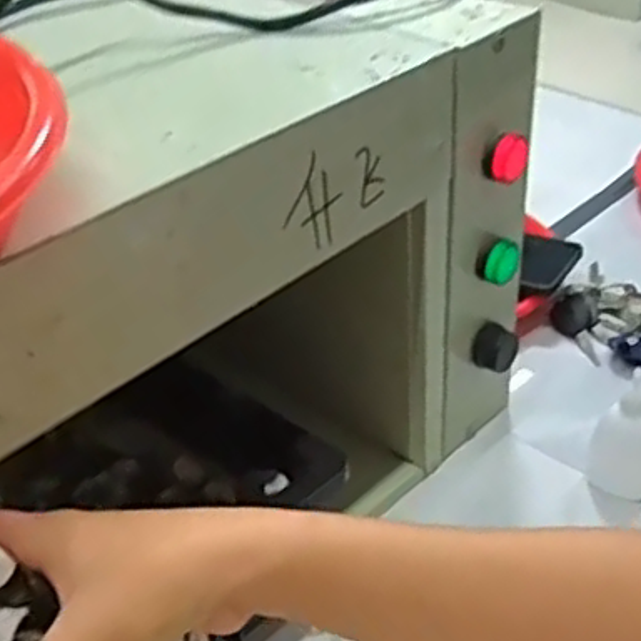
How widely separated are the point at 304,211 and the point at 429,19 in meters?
0.154

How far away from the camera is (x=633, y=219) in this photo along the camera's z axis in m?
0.905

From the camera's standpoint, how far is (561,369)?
29.16 inches

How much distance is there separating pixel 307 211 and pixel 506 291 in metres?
0.218

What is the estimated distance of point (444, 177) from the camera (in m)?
0.525

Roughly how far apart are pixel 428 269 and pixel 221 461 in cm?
17.3

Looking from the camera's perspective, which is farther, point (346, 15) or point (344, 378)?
point (344, 378)

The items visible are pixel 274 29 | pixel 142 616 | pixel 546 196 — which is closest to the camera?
pixel 142 616

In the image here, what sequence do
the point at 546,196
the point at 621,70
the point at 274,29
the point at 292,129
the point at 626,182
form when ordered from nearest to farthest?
the point at 292,129
the point at 274,29
the point at 626,182
the point at 546,196
the point at 621,70

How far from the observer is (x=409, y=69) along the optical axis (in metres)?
0.469

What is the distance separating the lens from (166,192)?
1.286ft

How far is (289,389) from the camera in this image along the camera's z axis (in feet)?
2.328

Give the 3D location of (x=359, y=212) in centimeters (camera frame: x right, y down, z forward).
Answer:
(2.0, -5.2, 47.6)

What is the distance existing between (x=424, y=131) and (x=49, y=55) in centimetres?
18.3

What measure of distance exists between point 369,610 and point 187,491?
0.256 metres

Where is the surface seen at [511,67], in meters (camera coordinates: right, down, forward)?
(0.106, -0.138, 0.539)

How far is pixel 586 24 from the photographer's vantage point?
1407 millimetres

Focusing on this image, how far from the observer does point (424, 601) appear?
33.0 cm

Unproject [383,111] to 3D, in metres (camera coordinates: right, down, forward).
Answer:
(0.031, -0.098, 0.466)

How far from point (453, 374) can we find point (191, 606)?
12.96 inches

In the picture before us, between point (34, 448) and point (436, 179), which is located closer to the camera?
point (436, 179)

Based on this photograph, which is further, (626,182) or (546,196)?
(546,196)

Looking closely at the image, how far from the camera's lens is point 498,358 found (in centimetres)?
61.3
